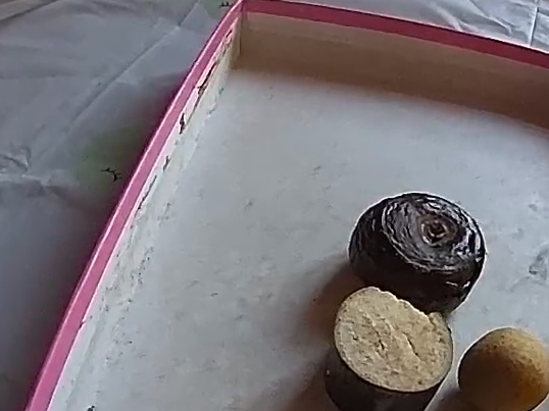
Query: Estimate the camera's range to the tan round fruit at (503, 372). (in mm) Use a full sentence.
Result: The tan round fruit at (503, 372) lies at roughly 165 mm from the camera.
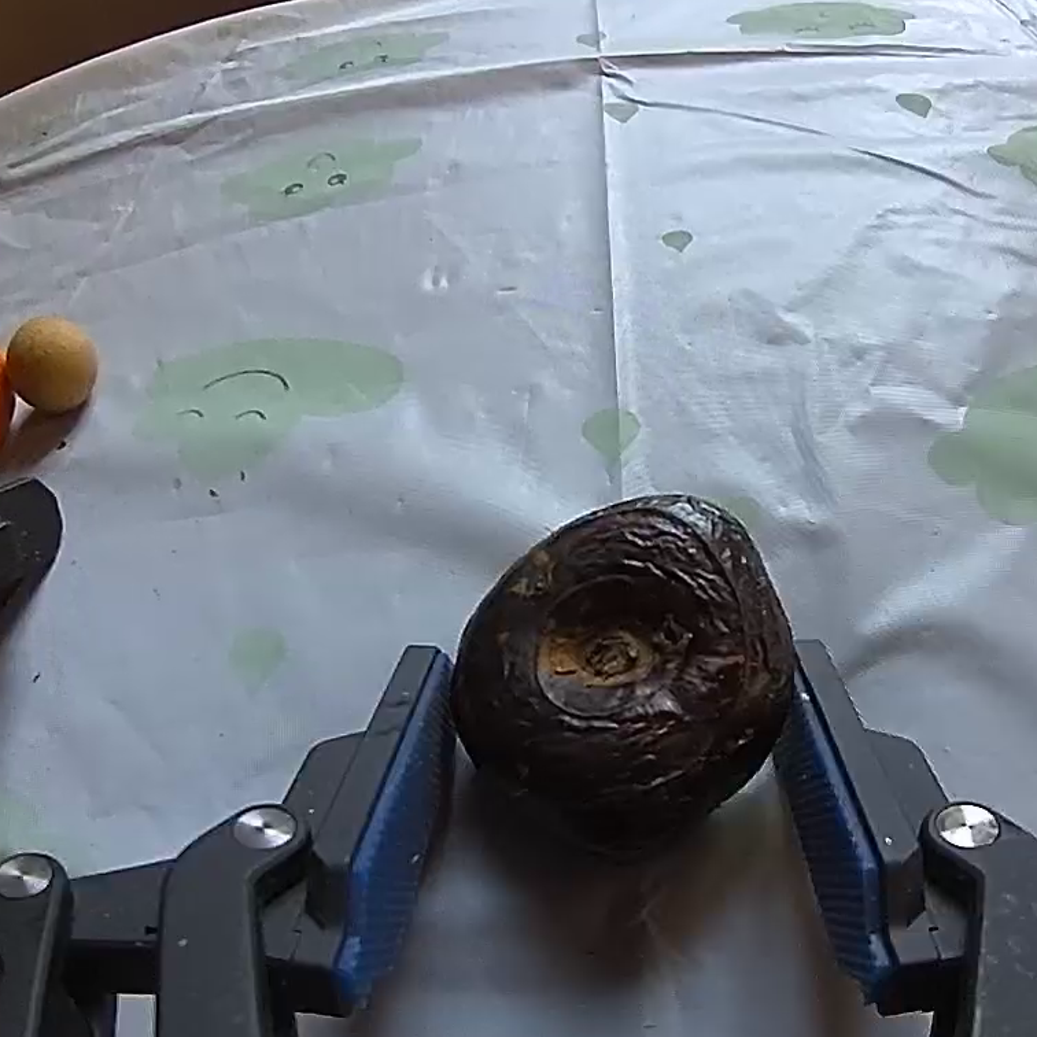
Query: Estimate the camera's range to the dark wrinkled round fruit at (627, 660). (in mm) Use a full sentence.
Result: The dark wrinkled round fruit at (627, 660) lies at roughly 101 mm from the camera.
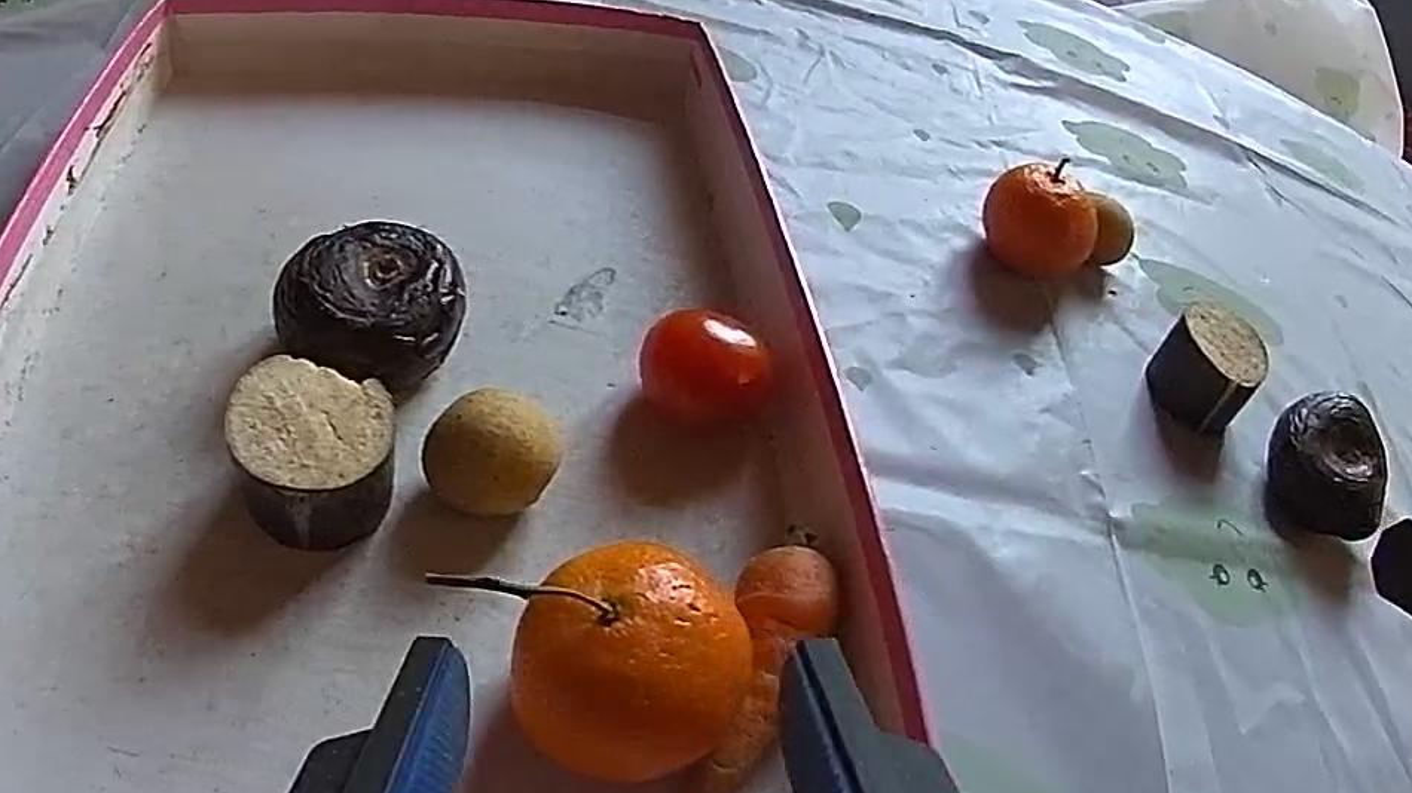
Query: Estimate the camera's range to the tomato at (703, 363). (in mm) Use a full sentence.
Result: The tomato at (703, 363) lies at roughly 193 mm from the camera.
